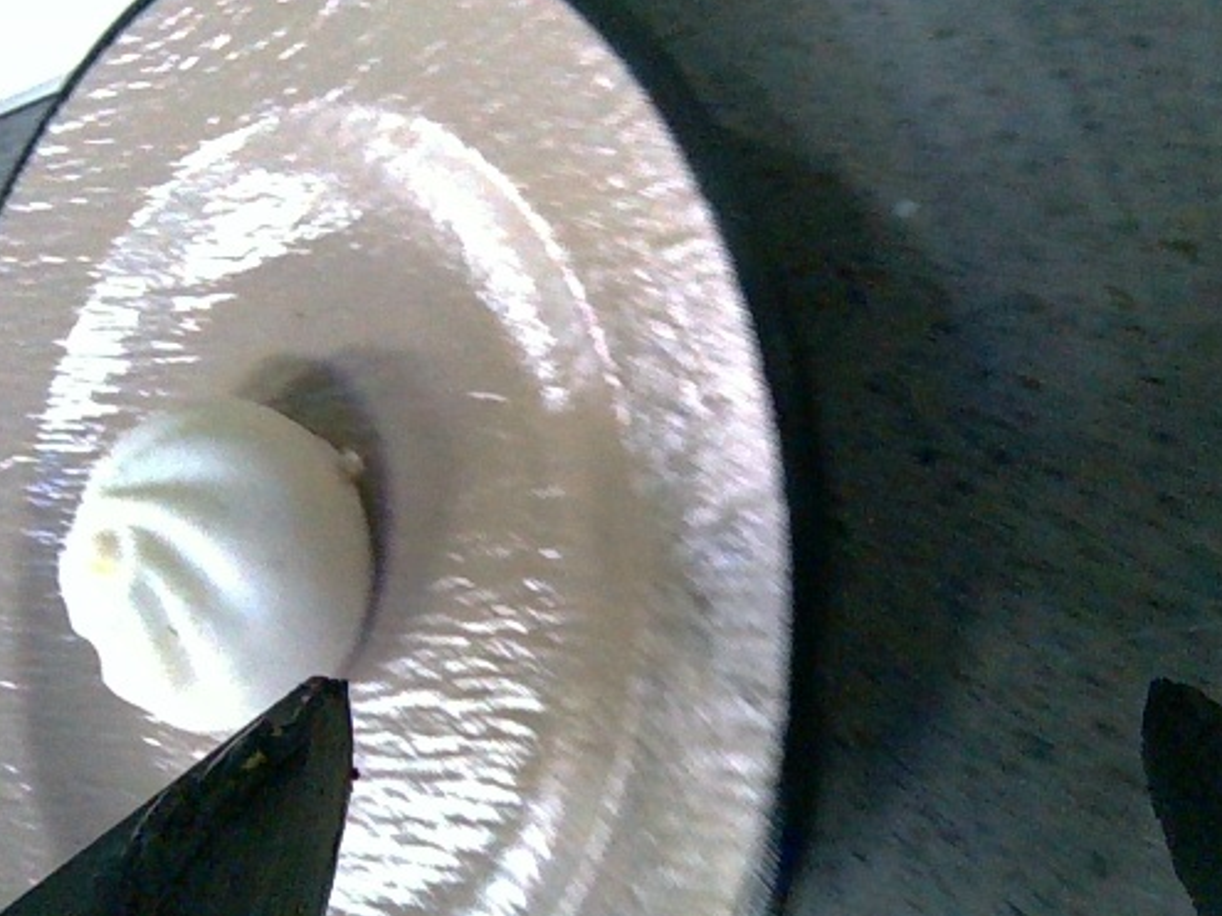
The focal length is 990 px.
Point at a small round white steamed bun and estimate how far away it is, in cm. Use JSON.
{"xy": [213, 566], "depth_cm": 15.3}
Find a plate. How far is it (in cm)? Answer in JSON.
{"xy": [366, 183], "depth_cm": 16.9}
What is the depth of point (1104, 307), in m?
0.123
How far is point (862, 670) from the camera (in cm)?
13.6
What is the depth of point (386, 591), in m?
0.174
